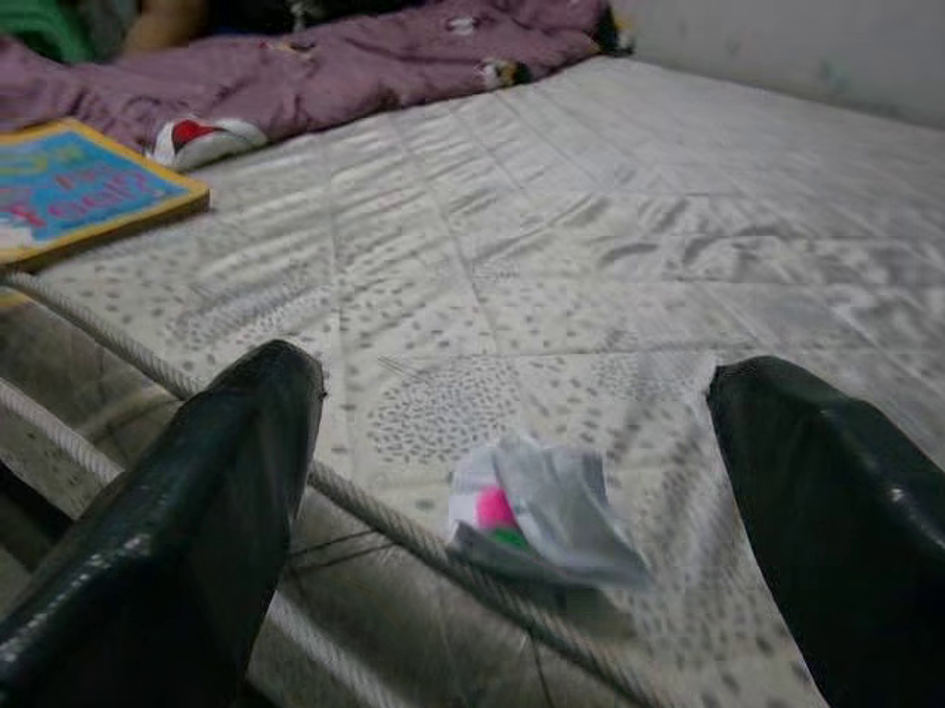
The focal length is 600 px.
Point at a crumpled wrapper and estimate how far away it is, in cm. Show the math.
Pixel: (545, 511)
Edge pixels: (539, 580), (564, 447)
Size in the image = √((564 − 539)² + (580 − 447)²) = 135 px
Physical size ≈ 5.5 cm
Distance = focal length × physical size / size in the image = 600 × 5.5 / 135 = 24.4 cm
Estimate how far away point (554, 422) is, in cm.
33.4
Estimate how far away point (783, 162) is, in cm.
81.4
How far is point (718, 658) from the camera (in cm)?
23.4
